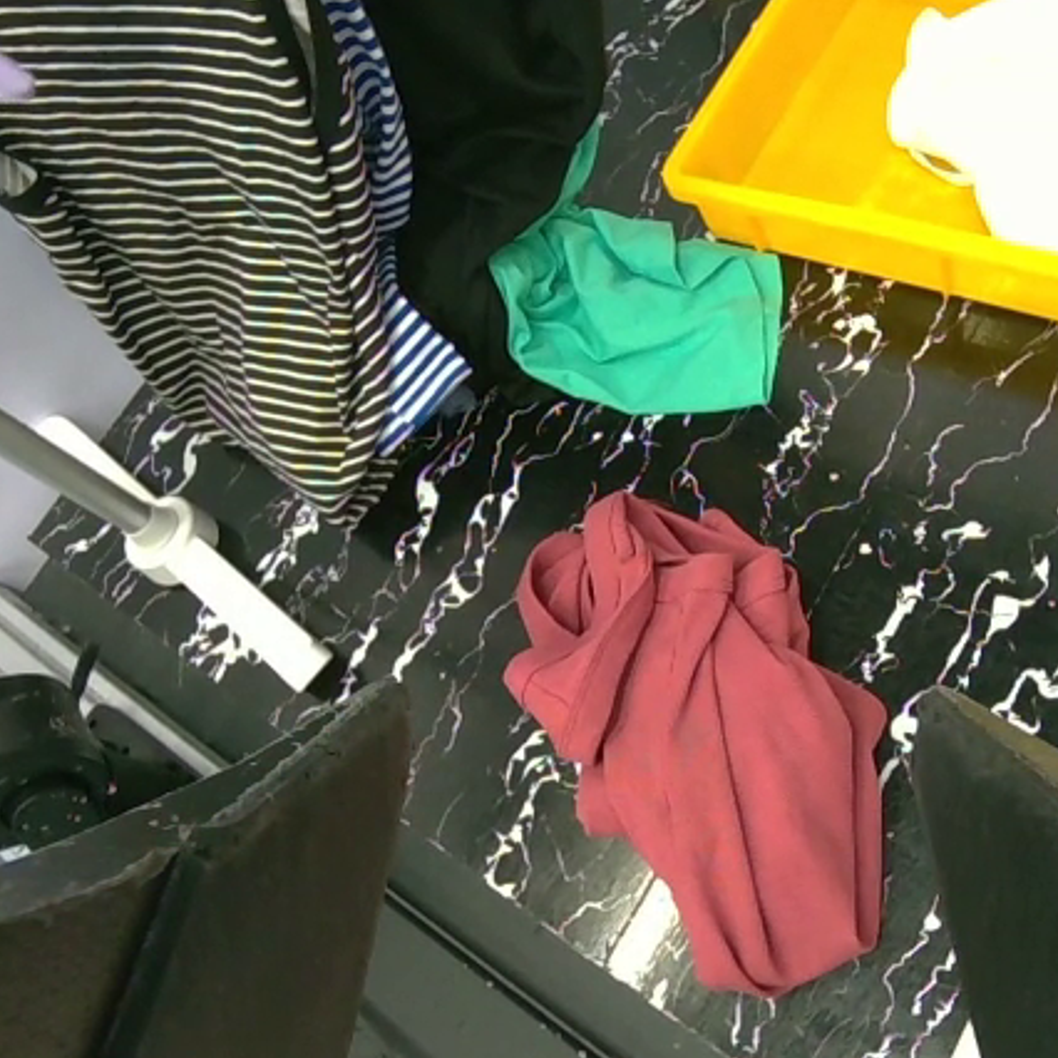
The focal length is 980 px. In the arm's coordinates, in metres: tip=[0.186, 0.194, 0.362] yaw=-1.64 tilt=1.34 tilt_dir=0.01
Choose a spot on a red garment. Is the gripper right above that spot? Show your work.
Red garment: pixel (666, 674)
Spot straight below the gripper: (914, 936)
Error right in the picture ~ -0.096 m
Error up in the picture ~ 0.119 m
Picture right, in the arm's axes = (cos(yaw), sin(yaw)) = (cos(-1.64), sin(-1.64)) = (-0.069, -0.998)
Picture up, in the arm's axes = (-sin(yaw), cos(yaw)) = (0.998, -0.069)
Move = error right * picture right + error up * picture up = -0.096 * (-0.069, -0.998) + 0.119 * (0.998, -0.069) = (0.125, 0.088) m
New position = tip + move = (0.186, 0.194) + (0.125, 0.088) = (0.311, 0.282) m
Length of the move = sqrt(0.125**2 + 0.088**2) = 0.153 m
Lined up (within 0.02 m)? 0.153 >= 0.02, so no
